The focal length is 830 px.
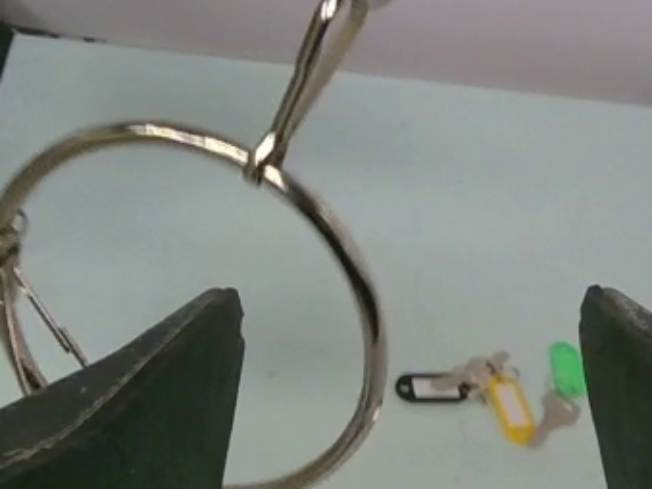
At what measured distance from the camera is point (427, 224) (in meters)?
0.640

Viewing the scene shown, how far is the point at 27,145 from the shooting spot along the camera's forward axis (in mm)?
619

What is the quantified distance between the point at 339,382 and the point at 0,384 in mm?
192

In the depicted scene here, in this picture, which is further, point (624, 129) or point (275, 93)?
point (624, 129)

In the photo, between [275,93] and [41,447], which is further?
[275,93]

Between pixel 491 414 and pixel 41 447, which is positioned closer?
pixel 41 447

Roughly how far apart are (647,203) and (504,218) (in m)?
0.152

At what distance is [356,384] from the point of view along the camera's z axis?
0.523 meters

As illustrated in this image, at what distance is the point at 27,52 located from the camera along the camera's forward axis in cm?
69.6

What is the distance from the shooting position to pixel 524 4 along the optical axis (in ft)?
2.644

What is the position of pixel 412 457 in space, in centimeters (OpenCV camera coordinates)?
(5.3, 12.5, 49.3)

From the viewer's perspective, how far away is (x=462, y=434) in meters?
0.510

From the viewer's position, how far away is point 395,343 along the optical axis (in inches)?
21.65

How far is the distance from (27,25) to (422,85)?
36.9 cm

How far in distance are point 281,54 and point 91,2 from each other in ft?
0.596

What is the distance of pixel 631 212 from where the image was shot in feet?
2.285

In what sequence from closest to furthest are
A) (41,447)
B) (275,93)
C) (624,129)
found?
(41,447) < (275,93) < (624,129)

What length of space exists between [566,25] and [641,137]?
0.469ft

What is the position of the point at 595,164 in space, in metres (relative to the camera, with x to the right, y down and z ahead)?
(0.249, -0.074, 0.740)

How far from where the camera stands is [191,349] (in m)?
0.117

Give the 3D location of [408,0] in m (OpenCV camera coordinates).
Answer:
(0.082, -0.238, 0.795)

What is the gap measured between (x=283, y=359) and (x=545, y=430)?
0.565 feet

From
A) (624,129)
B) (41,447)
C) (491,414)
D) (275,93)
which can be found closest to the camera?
(41,447)
